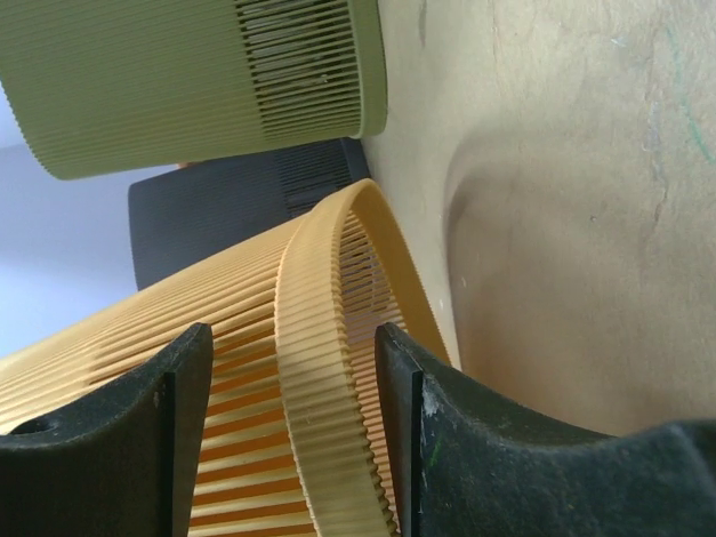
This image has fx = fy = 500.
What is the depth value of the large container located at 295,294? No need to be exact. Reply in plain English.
Approximately 0.14 metres.

